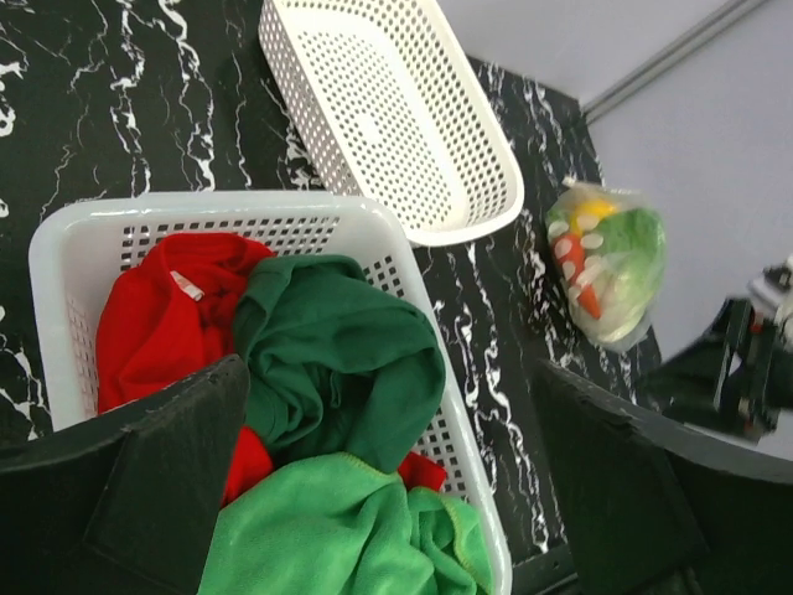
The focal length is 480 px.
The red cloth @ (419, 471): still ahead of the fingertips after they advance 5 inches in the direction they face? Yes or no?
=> no
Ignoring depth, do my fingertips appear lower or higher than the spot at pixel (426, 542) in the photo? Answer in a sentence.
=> In the photo, the fingertips appear higher than the spot at pixel (426, 542).
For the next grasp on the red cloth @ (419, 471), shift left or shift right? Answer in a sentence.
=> That's right.
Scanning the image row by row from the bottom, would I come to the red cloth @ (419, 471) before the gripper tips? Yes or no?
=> Yes.
